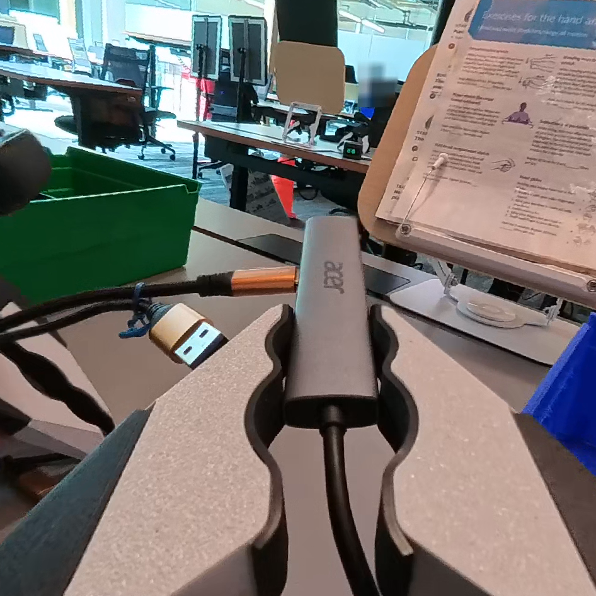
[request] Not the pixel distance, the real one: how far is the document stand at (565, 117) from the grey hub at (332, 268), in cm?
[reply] 47.6 cm
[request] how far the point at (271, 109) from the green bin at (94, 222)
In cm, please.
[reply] 454.3 cm
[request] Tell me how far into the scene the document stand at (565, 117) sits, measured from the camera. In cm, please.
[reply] 51.5 cm
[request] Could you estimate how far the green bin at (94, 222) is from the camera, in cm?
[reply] 49.4 cm
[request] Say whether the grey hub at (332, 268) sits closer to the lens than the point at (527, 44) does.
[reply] yep
